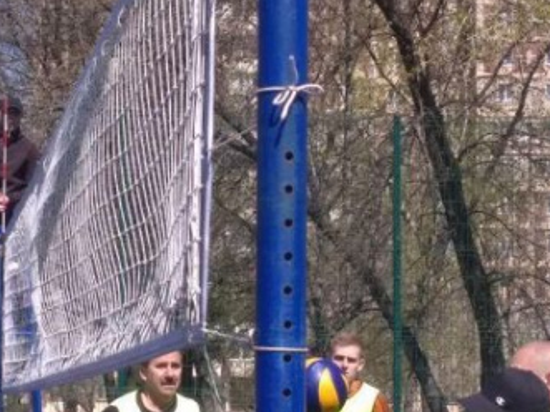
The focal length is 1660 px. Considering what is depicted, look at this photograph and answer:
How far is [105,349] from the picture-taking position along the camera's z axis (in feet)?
18.2

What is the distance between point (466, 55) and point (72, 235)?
1534 centimetres

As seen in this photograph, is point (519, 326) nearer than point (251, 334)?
No

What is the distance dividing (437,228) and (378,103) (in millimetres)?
6636

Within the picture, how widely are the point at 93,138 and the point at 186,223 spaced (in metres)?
2.72

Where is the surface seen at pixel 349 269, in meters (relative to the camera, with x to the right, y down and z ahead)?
(0.77, 0.66, 17.10)

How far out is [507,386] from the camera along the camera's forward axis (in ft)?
17.3

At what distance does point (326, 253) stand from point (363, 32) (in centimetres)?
599

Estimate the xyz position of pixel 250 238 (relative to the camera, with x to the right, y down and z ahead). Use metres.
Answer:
(-0.24, 0.31, 15.99)

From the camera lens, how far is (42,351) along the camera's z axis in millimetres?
8206

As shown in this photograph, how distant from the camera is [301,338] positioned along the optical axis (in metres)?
4.17

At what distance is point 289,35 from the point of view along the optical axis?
4173mm

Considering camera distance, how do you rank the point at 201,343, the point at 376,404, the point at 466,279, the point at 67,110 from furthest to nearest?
the point at 466,279
the point at 376,404
the point at 67,110
the point at 201,343

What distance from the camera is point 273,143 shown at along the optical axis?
4136 millimetres

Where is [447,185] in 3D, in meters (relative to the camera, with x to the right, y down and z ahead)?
(1.70, -0.21, 16.43)

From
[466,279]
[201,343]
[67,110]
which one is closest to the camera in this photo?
[201,343]

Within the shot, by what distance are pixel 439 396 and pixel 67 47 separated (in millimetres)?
10291

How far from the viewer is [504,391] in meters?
5.27

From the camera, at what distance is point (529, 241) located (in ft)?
59.2

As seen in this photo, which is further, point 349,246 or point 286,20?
point 349,246

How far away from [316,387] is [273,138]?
3.17 metres

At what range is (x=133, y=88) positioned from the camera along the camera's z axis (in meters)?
5.78
